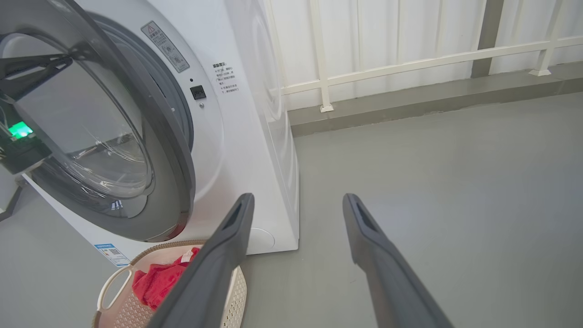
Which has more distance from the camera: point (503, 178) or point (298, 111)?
point (298, 111)
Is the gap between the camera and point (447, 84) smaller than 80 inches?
yes
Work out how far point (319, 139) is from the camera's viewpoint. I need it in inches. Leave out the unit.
42.3
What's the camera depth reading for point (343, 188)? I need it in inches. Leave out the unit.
29.2
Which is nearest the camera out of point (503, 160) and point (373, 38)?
point (503, 160)
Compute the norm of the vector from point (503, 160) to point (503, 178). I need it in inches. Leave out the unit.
3.8
